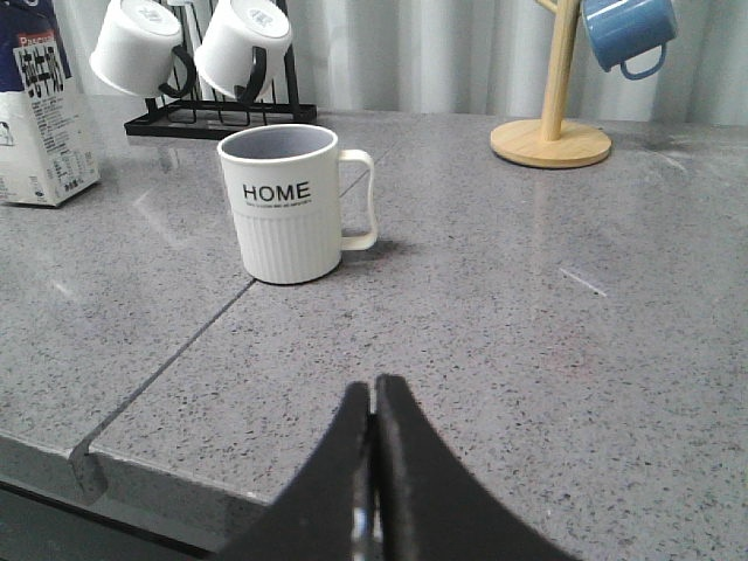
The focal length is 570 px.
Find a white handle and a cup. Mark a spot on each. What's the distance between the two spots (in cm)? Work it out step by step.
White handle: pixel (352, 242), depth: about 44.1 cm
Cup: pixel (282, 178), depth: about 37.2 cm
Offset in the image plane: about 5.8 cm
Depth offset = 44.1 - 37.2 = 6.9 cm
Total distance = sqrt(offset in the image plane^2 + depth offset^2) = sqrt(5.8^2 + 6.9^2) = 9.0 cm
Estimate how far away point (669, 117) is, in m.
0.723
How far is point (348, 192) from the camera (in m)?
0.563
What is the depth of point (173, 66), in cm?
71.3
